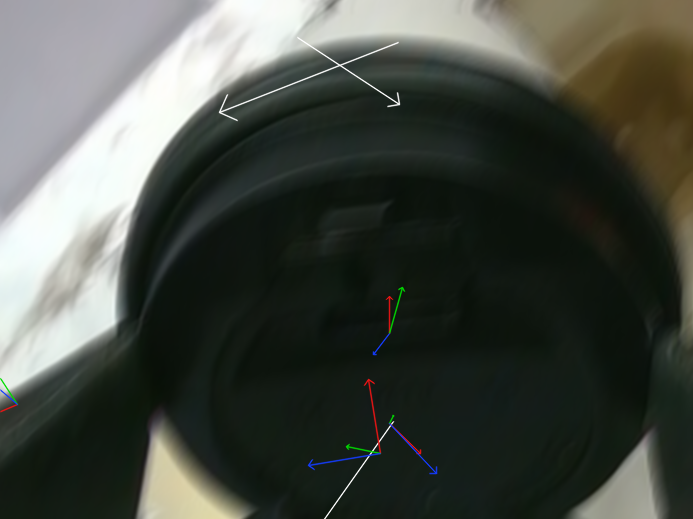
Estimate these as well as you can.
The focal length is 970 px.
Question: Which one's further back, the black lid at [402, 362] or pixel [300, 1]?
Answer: pixel [300, 1]

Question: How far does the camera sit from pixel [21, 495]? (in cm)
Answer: 10.3

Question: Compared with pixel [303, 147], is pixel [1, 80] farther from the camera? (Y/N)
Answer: Y

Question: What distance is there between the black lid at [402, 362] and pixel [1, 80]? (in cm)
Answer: 61.6

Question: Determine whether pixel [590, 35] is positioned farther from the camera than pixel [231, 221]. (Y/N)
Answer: Y

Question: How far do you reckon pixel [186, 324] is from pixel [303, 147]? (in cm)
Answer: 3.1

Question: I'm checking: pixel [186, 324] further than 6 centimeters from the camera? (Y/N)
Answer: Y

